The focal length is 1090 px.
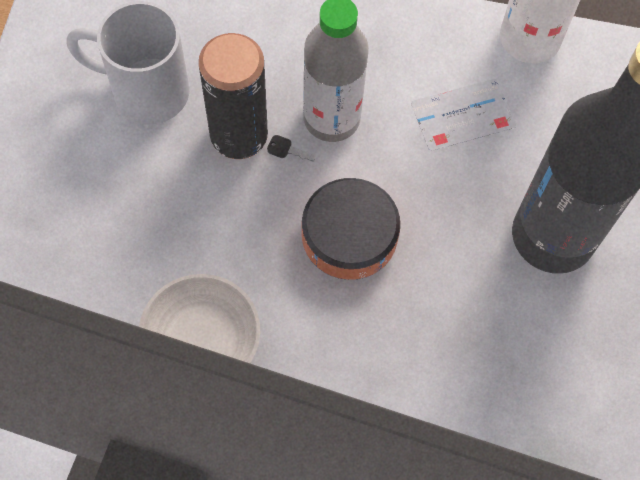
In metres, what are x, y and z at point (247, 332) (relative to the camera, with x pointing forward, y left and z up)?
(0.916, 0.061, -0.078)

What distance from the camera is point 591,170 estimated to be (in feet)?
2.56

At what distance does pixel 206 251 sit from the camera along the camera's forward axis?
0.96m

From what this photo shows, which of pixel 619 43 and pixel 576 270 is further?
pixel 619 43

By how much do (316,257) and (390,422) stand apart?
54.6 centimetres

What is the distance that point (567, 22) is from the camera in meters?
0.98

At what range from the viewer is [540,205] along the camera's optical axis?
2.858 feet

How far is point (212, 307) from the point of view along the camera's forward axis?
931 mm

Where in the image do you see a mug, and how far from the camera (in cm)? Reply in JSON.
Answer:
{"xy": [138, 48], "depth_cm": 100.2}

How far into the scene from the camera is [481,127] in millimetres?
1006

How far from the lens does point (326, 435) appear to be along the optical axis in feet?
1.39

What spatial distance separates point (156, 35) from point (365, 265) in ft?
0.94

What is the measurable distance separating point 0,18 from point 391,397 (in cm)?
137.6

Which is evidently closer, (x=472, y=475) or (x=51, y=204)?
(x=472, y=475)

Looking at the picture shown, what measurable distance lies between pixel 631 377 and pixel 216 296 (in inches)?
14.13

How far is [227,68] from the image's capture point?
2.857 feet

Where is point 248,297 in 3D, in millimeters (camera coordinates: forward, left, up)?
(914, 60, -48)
